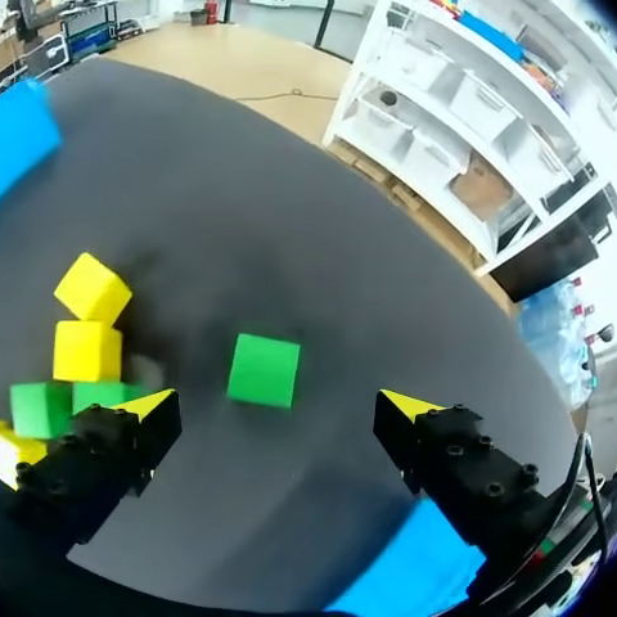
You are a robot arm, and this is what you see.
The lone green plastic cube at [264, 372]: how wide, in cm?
3cm
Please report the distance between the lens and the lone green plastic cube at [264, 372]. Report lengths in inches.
5in
